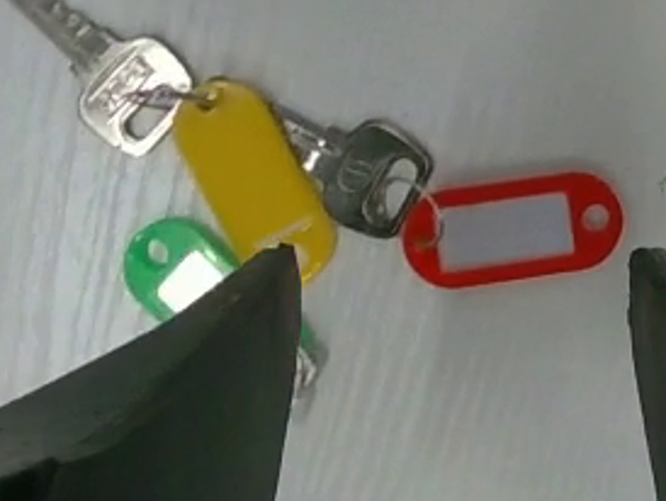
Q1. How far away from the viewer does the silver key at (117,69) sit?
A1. 8.2 in or so.

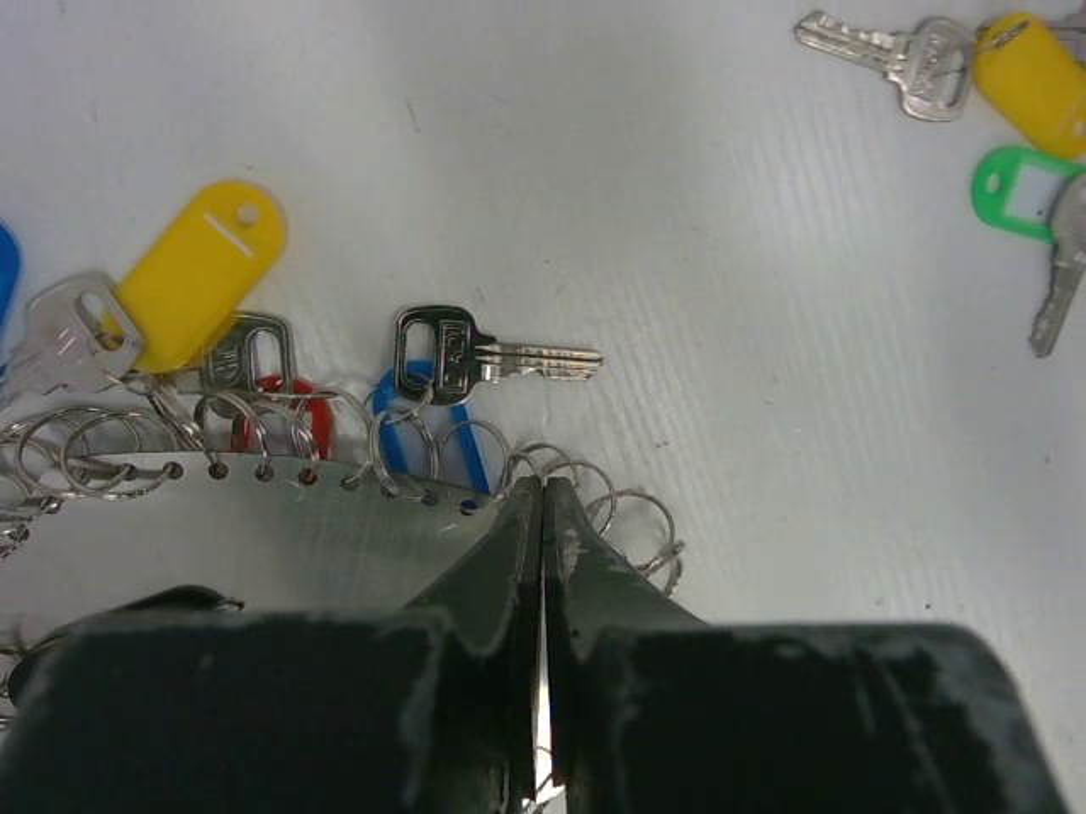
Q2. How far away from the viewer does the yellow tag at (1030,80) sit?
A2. 6.9 in or so.

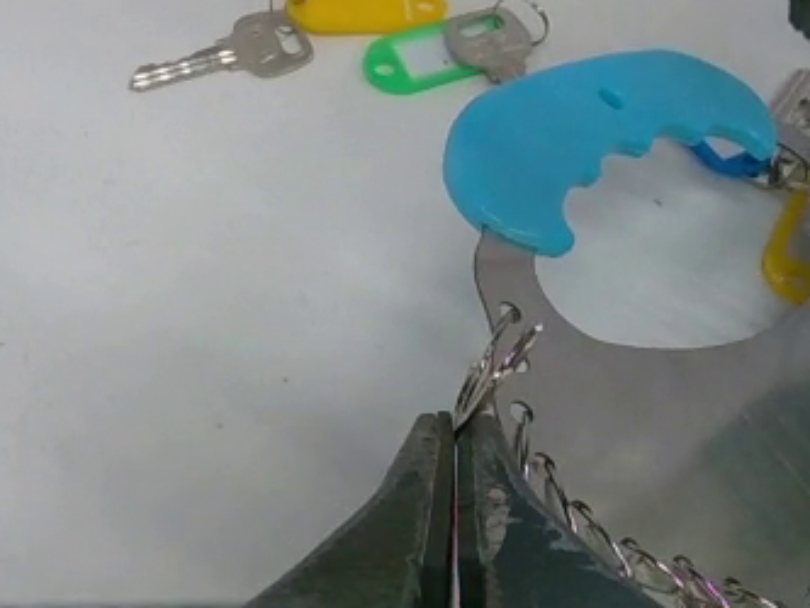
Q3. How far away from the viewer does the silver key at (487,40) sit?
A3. 11.2 in or so.

